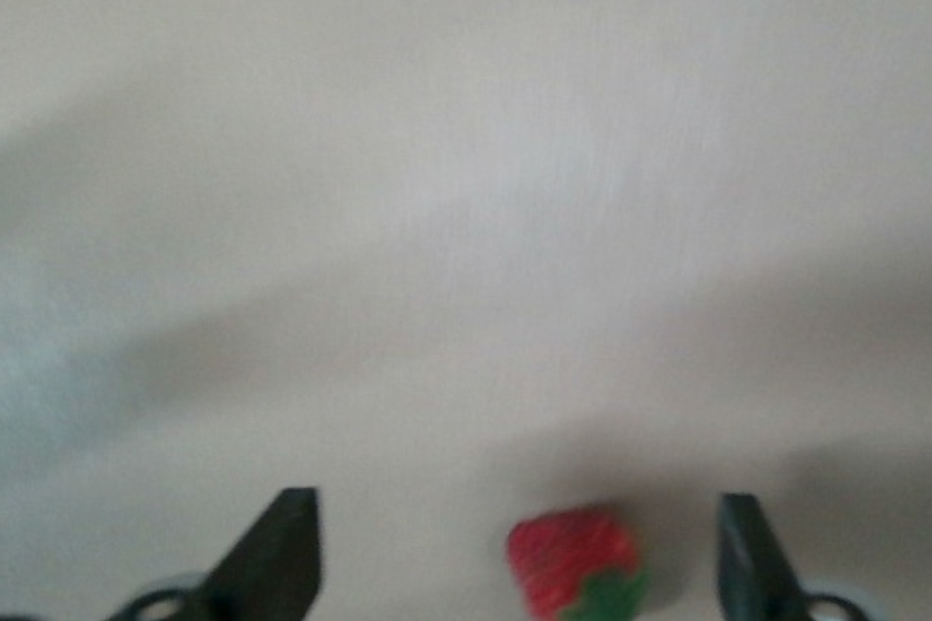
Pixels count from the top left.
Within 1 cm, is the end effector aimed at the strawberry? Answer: No.
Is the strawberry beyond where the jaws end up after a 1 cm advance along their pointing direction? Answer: Yes.
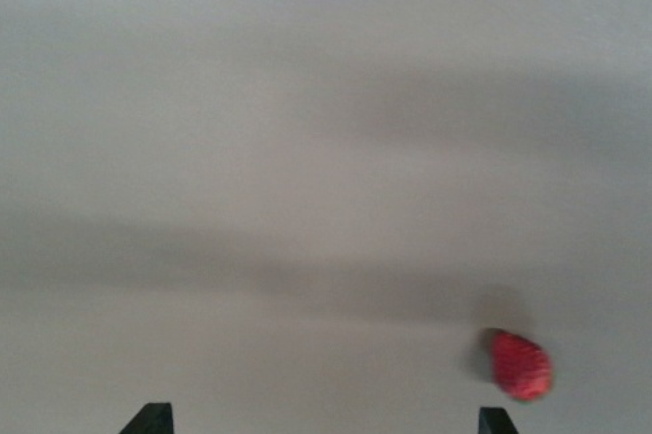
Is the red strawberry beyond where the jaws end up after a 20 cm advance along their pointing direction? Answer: No.
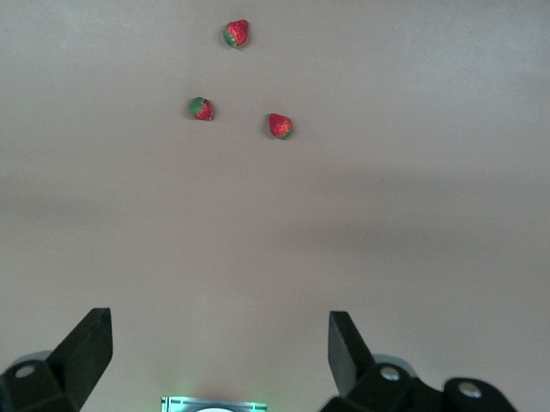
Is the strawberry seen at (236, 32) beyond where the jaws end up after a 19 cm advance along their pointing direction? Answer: Yes.
